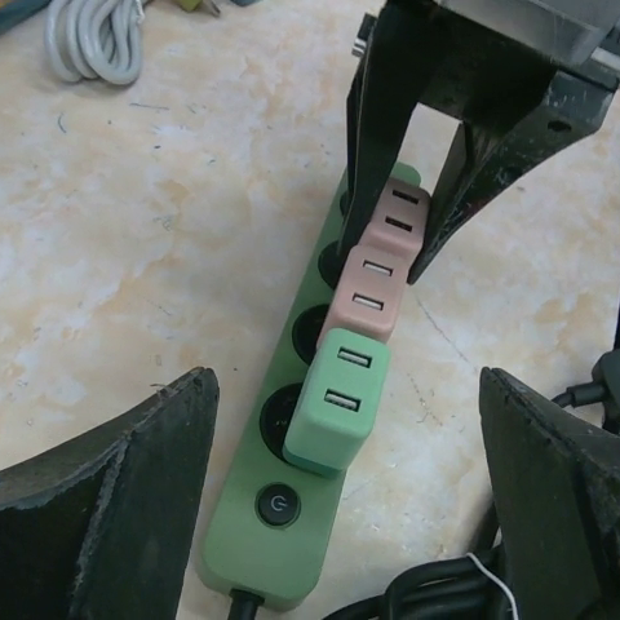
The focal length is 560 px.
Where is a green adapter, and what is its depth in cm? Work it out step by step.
Location: (331, 425)
Edges: (301, 390), (375, 416)
Size in the image = sqrt((375 - 301)**2 + (416 - 390)**2) = 78 px
Real size ~ 2.7 cm
Depth = focal length * real size / size in the image = 560 * 2.7 / 78 = 19.4 cm
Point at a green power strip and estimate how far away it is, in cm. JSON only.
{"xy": [262, 556], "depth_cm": 20.2}
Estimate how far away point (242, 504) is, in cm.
21.1
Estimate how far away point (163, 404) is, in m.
0.112
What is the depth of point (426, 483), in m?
0.263
